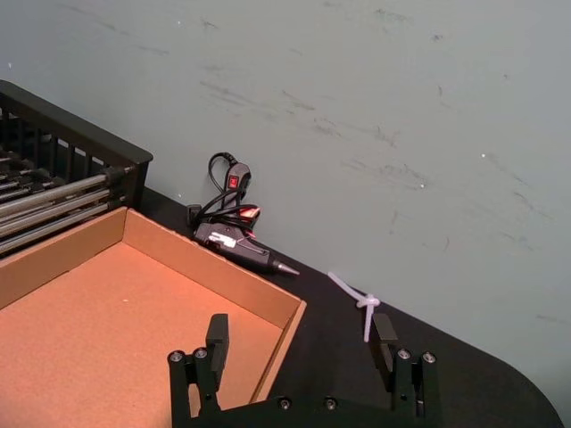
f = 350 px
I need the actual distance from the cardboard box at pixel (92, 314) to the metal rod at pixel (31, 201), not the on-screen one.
around 3.8 inches
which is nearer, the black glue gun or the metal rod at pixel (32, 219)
the metal rod
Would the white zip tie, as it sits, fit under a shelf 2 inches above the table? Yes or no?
yes
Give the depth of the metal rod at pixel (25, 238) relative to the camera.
around 10.1 inches
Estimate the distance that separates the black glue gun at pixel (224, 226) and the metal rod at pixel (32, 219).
around 7.0 inches
